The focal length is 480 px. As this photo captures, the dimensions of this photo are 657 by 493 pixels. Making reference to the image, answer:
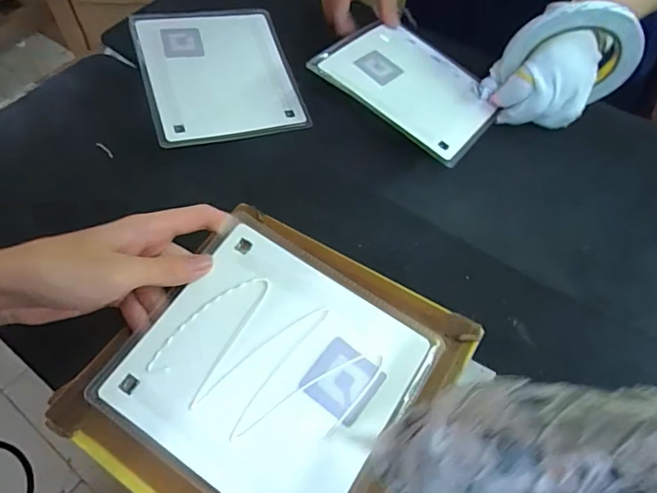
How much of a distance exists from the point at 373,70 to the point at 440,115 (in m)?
0.08

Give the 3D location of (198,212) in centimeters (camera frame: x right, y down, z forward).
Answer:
(-9.1, -2.4, 33.4)

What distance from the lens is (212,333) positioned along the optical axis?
311mm

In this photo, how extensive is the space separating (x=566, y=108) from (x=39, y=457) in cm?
116.2

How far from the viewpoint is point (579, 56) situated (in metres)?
0.42

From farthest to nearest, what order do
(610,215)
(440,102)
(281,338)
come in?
(440,102) → (610,215) → (281,338)

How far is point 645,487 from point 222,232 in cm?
28.1

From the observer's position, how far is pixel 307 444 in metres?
0.28

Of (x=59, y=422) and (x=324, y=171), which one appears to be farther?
(x=324, y=171)

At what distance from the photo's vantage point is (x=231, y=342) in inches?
12.19

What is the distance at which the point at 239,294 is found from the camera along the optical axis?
32.2 cm

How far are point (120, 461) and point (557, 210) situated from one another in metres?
0.39

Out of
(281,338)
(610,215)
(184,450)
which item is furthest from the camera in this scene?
(610,215)

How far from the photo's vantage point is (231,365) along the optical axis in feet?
0.99

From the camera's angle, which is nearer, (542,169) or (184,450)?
(184,450)

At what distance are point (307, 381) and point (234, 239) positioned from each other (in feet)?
0.37

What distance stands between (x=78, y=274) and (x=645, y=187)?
0.46 meters

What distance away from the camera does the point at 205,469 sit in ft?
0.90

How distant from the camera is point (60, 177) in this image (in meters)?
0.51

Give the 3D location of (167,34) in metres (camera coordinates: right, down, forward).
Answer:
(-0.170, -0.223, 0.504)

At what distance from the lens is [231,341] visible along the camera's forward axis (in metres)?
0.31

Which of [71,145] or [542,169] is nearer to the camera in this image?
[542,169]

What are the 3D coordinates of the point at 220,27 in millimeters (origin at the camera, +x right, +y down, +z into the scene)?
(-118, -240, 524)
